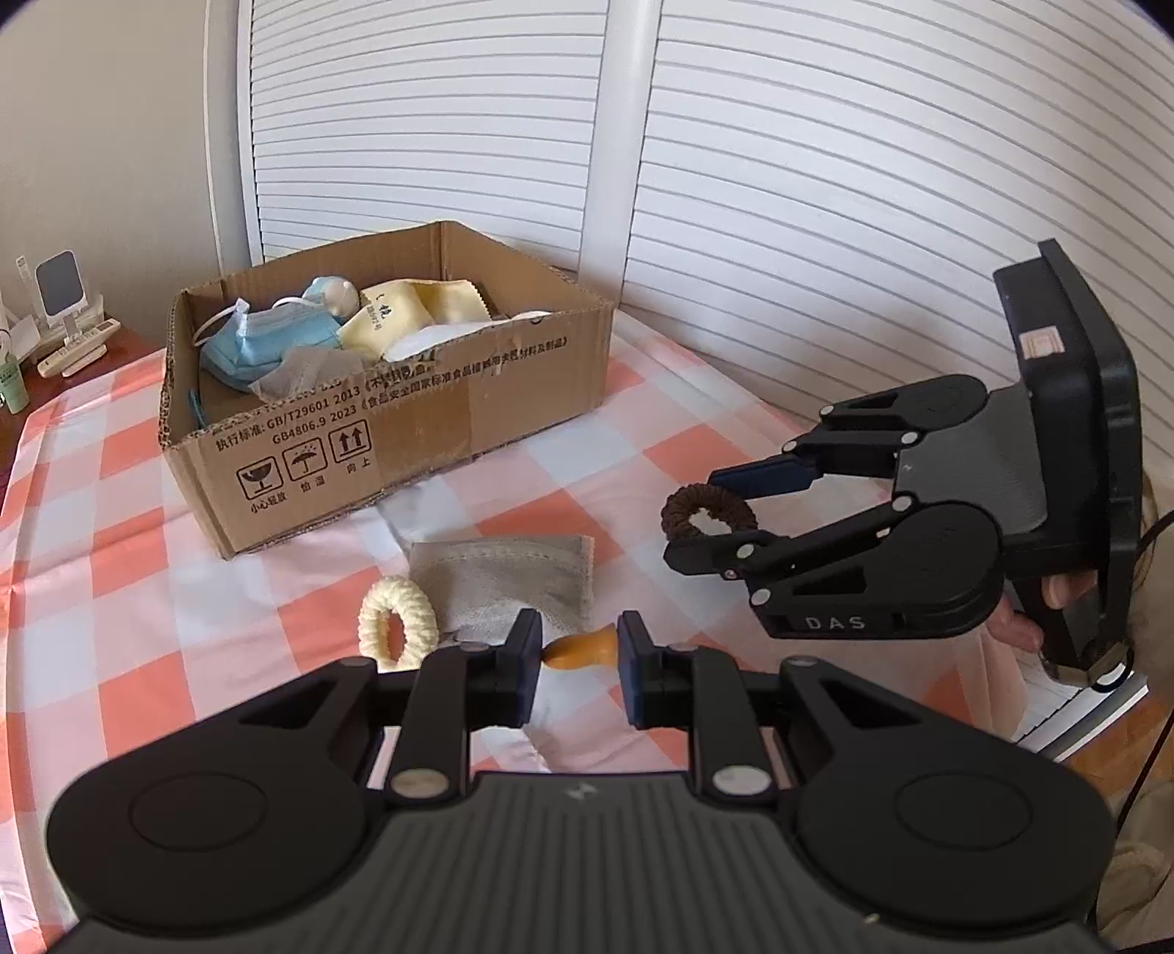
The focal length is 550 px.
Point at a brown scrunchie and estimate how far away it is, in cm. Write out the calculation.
Location: (695, 498)
Edges: (660, 515), (746, 503)
Apparent size = sqrt((746 - 660)^2 + (515 - 503)^2) = 87 px
Real size: about 4.1 cm
Distance from the camera = focal length * real size / apparent size = 550 * 4.1 / 87 = 25.9 cm
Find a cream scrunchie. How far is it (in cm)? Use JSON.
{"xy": [393, 594], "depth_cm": 20.6}
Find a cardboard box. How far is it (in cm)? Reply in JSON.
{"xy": [263, 475], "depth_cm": 22.7}
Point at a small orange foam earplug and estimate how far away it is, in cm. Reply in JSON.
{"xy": [596, 647], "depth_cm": 14.5}
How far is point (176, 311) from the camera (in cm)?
30.4
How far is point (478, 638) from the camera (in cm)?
20.2
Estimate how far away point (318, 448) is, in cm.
24.0
